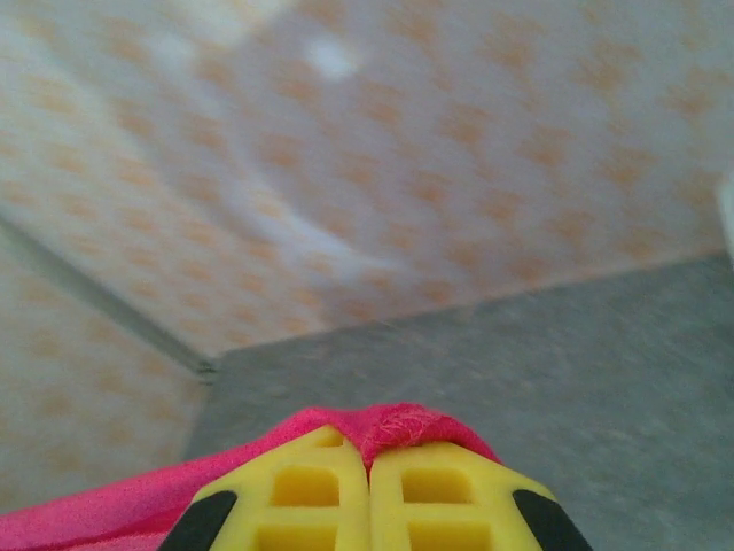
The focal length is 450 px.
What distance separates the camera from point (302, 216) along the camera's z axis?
625 mm

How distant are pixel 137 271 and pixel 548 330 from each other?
674 mm

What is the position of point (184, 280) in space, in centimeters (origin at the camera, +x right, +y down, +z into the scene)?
(-32.6, 1.5, 77.7)

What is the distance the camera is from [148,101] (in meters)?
0.52

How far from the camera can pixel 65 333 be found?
2.522ft

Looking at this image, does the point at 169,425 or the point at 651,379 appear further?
the point at 169,425

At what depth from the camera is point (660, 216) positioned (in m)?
0.54

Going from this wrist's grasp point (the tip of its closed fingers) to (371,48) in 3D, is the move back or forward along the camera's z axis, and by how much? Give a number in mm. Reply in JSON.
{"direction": "forward", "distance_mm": 348}

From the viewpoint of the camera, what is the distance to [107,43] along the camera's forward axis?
0.47 metres

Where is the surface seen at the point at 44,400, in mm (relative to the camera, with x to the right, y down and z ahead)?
(-529, 207, 716)

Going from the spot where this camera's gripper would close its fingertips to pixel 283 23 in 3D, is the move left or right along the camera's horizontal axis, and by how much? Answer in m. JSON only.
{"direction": "left", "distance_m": 0.086}

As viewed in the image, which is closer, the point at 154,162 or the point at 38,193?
the point at 154,162

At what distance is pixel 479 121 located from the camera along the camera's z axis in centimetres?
48.3

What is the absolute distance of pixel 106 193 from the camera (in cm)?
64.5

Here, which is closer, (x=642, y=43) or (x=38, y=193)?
(x=642, y=43)

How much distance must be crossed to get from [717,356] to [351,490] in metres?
0.56

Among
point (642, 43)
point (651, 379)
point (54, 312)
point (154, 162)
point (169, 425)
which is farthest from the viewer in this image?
point (169, 425)

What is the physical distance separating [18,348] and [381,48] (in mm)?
713

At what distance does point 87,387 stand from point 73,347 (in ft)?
0.24

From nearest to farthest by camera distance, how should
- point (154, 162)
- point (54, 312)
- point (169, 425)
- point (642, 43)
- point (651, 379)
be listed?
point (642, 43) → point (651, 379) → point (154, 162) → point (54, 312) → point (169, 425)

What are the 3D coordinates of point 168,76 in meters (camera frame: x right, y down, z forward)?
(-0.226, -0.217, 0.493)

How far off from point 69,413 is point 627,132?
909 millimetres

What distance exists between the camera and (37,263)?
0.74 metres

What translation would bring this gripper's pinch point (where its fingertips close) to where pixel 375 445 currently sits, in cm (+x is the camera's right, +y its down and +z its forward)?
(0.0, -0.5, -1.7)

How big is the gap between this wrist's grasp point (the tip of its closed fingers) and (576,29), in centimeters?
44.2

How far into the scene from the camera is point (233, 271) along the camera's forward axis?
739mm

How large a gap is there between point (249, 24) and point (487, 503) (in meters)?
0.49
